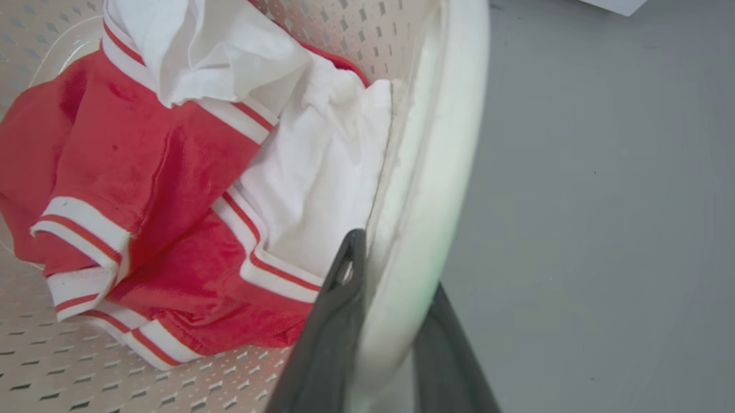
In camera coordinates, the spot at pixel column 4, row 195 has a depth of 18.9 cm.
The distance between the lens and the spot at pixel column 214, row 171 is 17.3 cm.
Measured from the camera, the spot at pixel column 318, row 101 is 18.9 cm away.
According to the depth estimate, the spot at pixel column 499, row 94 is 25.2 cm from the camera.
